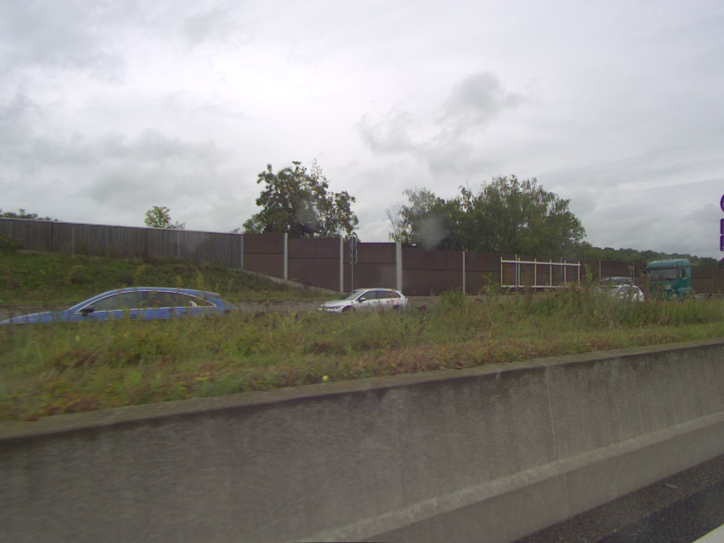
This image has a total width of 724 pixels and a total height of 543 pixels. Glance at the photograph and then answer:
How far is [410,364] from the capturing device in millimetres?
2758

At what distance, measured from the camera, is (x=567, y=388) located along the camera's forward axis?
3113 mm

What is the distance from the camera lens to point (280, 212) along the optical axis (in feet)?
115

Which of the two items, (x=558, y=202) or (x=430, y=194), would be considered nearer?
(x=558, y=202)

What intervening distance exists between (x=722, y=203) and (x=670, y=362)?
10.9 meters

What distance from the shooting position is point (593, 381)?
3.32 meters

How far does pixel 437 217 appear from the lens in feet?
184

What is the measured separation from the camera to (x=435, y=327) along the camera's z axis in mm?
5855

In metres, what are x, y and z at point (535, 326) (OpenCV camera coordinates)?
(2.28, 0.69, 5.96)

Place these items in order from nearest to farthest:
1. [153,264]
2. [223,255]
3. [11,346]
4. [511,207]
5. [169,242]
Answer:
[11,346]
[153,264]
[169,242]
[223,255]
[511,207]

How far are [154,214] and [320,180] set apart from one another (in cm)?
1447

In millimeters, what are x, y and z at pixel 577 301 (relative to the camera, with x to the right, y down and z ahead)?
(3650, 493, 7709)

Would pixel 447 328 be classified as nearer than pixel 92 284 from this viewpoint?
Yes

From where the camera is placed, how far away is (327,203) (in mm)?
38716

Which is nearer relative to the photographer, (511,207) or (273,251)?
(273,251)

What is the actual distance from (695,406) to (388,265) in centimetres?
2667

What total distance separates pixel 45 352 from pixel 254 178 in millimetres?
37486

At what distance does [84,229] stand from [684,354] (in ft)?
97.7

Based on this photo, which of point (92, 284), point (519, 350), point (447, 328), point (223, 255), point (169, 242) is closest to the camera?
point (519, 350)

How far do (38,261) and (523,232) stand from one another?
154 feet

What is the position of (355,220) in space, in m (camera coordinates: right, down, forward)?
(-0.57, -4.29, 39.07)

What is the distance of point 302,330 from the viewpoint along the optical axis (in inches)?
203

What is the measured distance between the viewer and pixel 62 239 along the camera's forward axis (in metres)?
25.6
